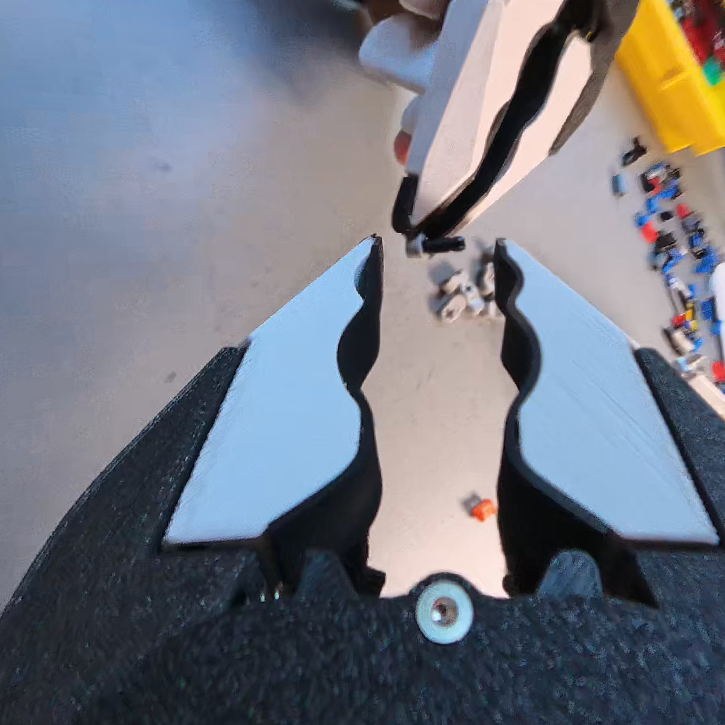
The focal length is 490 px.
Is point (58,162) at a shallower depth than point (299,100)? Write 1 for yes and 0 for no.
1
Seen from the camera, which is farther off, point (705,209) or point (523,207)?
Point (705,209).
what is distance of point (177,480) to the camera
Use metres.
0.078 m.
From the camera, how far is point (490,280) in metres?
0.238 m.
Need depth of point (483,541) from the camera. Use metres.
0.223 m.
